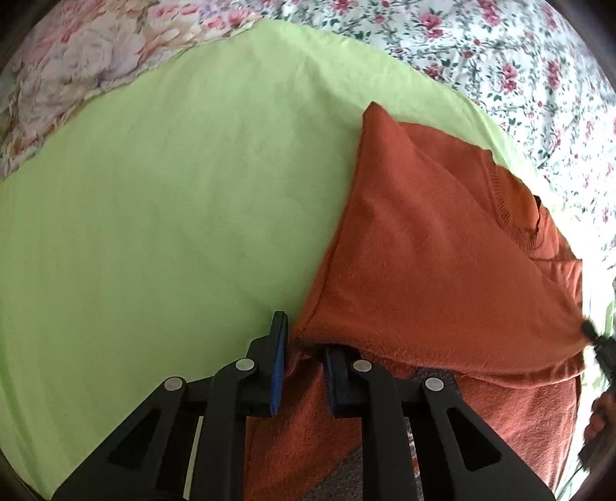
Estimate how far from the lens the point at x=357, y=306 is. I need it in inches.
4.8
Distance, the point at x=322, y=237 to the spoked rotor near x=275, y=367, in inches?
spoked rotor not found
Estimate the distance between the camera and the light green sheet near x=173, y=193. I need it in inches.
5.7
